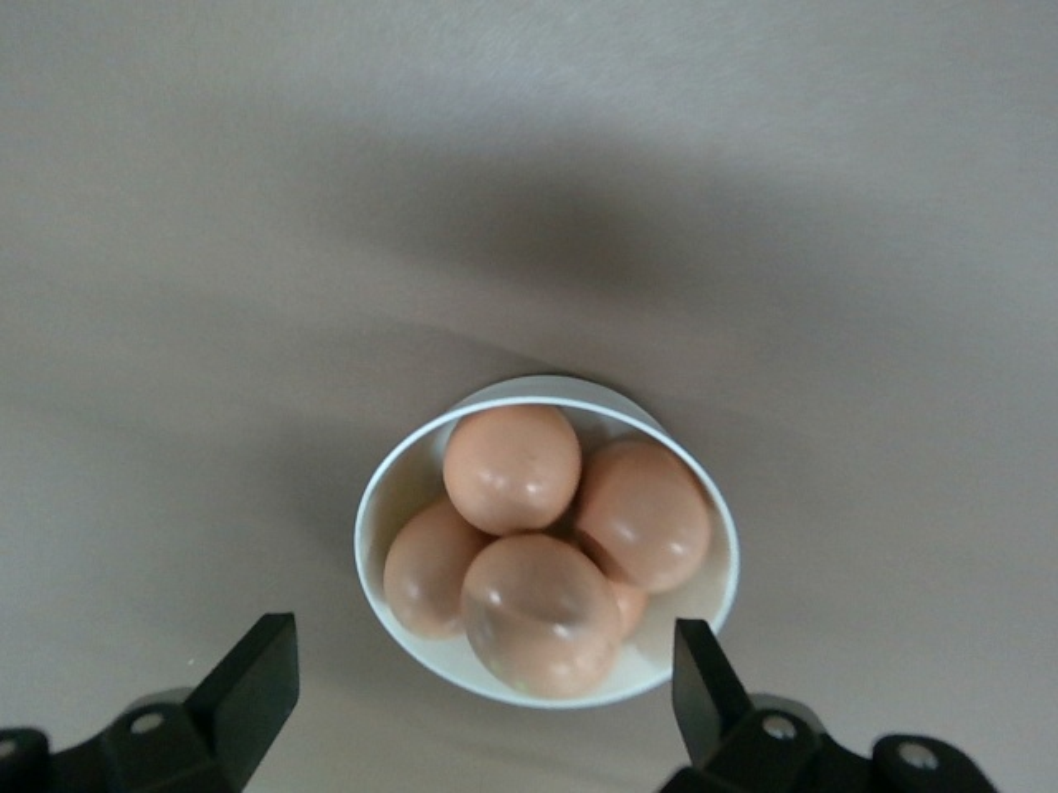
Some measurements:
gripper opening for the egg seen at (513,458) (inches): 1.6
the egg seen at (513,458) camera range (inches): 7.0
